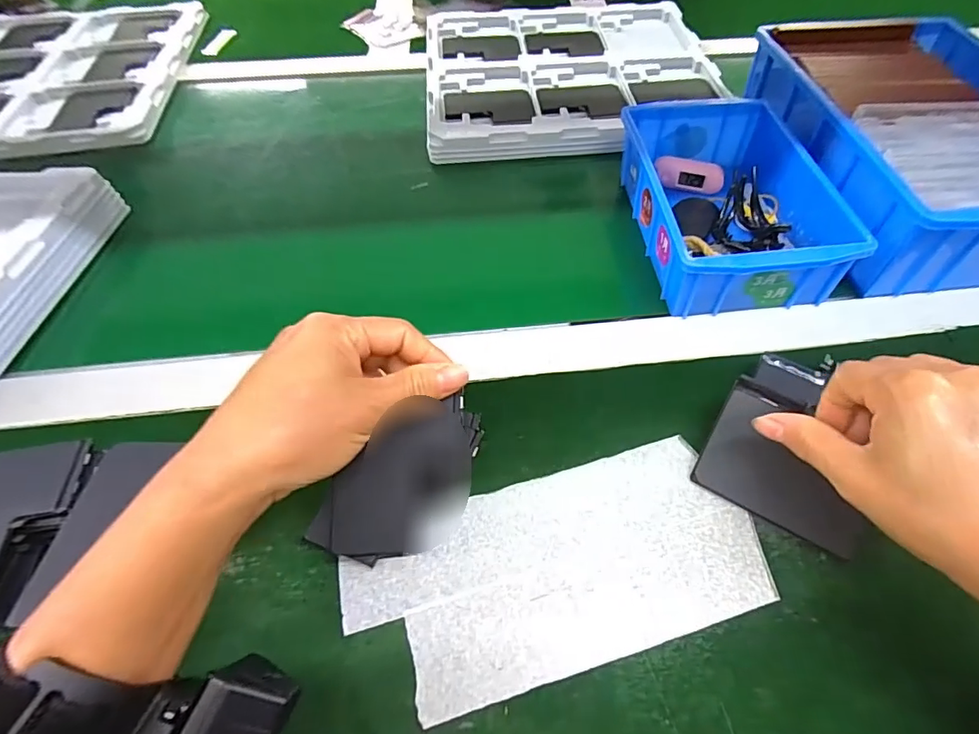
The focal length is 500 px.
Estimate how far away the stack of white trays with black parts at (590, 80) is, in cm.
55.7
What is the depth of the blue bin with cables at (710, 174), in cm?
39.1
